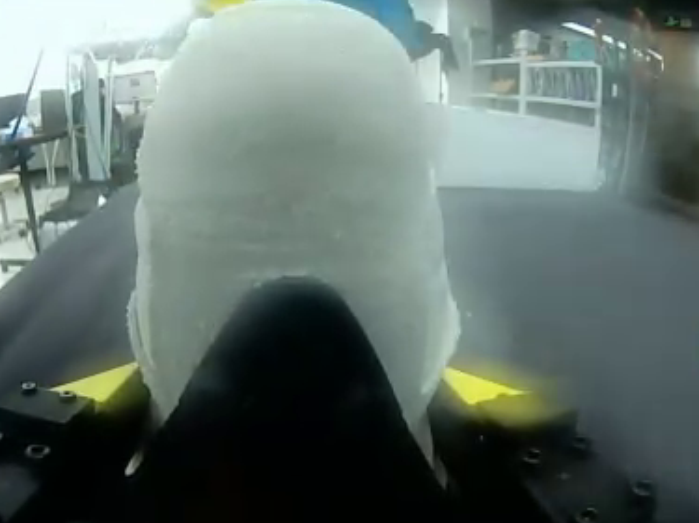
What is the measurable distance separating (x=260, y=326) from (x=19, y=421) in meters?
0.06

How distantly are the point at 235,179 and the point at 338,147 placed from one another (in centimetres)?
2.0

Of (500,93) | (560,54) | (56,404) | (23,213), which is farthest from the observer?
(500,93)

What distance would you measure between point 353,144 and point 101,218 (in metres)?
0.33

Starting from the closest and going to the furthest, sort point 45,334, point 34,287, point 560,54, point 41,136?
point 45,334, point 34,287, point 41,136, point 560,54

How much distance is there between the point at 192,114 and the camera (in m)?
0.07

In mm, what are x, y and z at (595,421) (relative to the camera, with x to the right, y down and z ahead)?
(97, 63, 122)

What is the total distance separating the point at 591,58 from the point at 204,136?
12.326 ft

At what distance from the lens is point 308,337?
2.75 inches

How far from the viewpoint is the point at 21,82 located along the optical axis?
9.910 feet

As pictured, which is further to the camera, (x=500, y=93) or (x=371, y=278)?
(x=500, y=93)

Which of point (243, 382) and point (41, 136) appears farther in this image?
point (41, 136)

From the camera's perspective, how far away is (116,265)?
22.2 centimetres

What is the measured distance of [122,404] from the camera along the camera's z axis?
3.13 inches

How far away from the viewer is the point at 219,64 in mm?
65

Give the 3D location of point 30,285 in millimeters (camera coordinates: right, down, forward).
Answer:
(-193, 19, 184)

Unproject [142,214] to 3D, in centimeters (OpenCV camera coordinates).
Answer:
(-4.3, -0.9, 7.4)

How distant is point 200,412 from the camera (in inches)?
2.52

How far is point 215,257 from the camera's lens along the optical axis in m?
0.07

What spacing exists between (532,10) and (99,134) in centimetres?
502.9

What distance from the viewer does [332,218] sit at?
0.240 feet

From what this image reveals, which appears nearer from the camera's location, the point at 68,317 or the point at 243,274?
the point at 243,274

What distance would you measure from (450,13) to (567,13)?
160.3 cm
